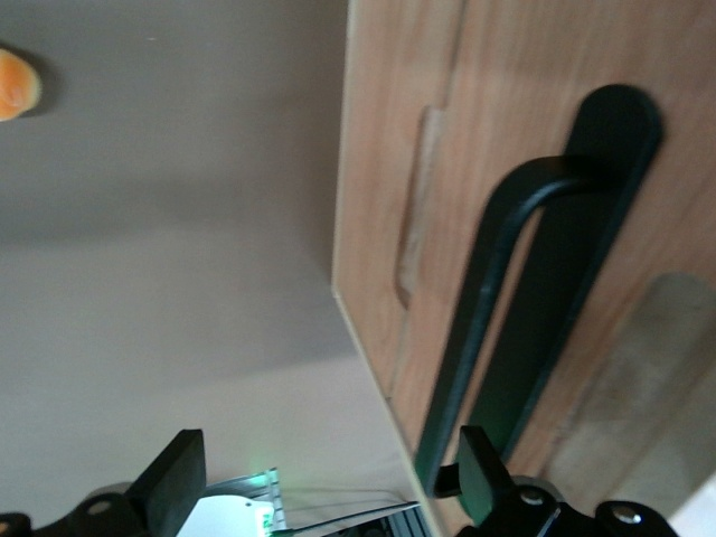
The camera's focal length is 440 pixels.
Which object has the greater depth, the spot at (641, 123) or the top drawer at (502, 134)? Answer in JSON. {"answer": "top drawer at (502, 134)"}
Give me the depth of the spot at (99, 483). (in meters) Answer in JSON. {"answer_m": 0.531}
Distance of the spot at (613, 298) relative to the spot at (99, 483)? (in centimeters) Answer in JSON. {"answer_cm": 61.9}
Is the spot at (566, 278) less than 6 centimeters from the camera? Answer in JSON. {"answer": false}
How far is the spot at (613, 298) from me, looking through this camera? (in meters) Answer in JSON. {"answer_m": 0.131}
